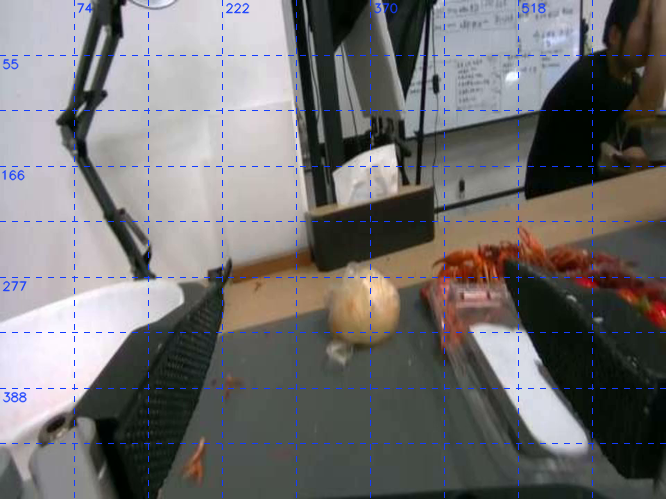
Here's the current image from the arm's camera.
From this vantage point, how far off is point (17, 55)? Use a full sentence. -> Point (17, 55) lies at roughly 0.66 metres from the camera.
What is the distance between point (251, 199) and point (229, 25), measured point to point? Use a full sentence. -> The real-world distance between point (251, 199) and point (229, 25) is approximately 0.27 metres.
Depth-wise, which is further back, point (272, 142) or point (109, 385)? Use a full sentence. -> For point (272, 142) versus point (109, 385), the deeper object is point (272, 142).
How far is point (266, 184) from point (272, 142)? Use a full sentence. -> The direct distance between point (266, 184) and point (272, 142) works out to 0.07 metres.
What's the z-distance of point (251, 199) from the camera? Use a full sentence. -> The z-distance from the camera to point (251, 199) is 0.74 metres.
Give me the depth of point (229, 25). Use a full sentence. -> The distance between the lens and point (229, 25) is 0.67 metres.
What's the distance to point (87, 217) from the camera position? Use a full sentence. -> Looking through the camera, point (87, 217) is about 0.73 metres away.
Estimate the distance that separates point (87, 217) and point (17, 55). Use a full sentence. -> A string stretched from point (87, 217) to point (17, 55) would measure 0.26 metres.
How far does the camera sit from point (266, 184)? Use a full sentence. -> The range from the camera to point (266, 184) is 0.72 metres.
